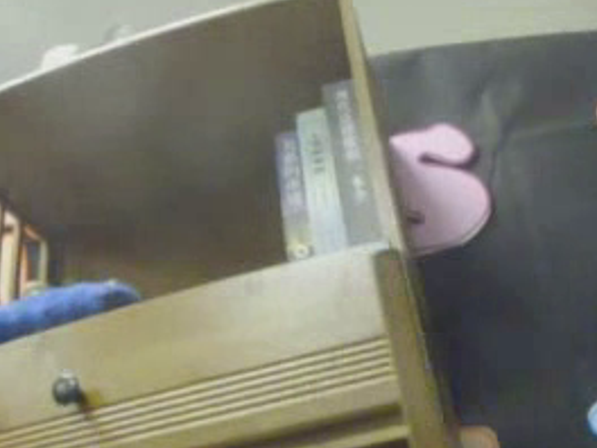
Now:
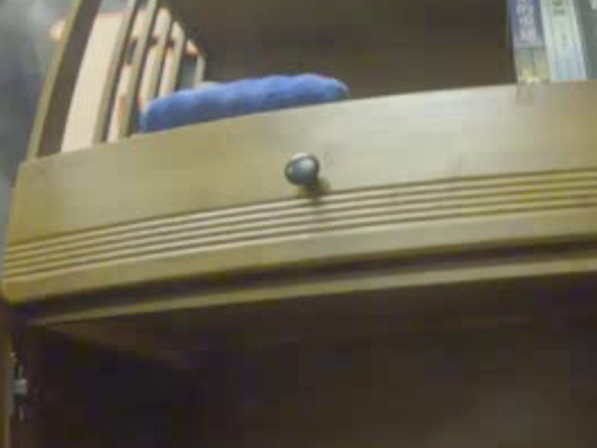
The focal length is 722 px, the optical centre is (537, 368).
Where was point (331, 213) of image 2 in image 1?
[102, 426]
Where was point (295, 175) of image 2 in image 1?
[61, 395]
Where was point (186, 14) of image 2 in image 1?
[12, 203]
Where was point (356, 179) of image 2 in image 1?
[119, 390]
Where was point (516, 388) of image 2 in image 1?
out of view
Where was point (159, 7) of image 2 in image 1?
out of view
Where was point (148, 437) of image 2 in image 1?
out of view
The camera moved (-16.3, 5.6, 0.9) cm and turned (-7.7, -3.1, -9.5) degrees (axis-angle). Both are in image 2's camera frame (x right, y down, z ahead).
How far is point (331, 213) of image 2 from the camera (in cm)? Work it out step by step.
Same point in image 1: (102, 426)
Lens distortion: too large to triangulate
Depth by eye ≈ 48.8 cm
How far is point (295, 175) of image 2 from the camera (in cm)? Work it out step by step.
Same point in image 1: (61, 395)
Lens distortion: too large to triangulate
Depth by eye ≈ 47.4 cm
